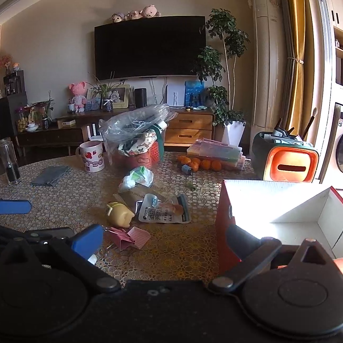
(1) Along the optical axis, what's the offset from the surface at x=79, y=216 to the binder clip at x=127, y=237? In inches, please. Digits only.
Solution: -3.2
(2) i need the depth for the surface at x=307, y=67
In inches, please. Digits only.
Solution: 46.1
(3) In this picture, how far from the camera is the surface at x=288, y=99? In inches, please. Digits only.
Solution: 54.0
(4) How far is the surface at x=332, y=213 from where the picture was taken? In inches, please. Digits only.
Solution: 12.8
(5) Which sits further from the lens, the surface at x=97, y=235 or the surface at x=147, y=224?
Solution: surface at x=147, y=224
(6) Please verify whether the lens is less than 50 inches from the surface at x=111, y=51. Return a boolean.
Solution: False
